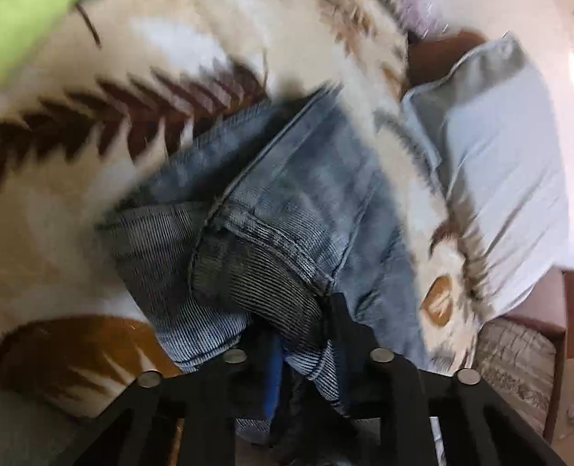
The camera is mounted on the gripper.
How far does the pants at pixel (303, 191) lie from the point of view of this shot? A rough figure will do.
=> 15 centimetres
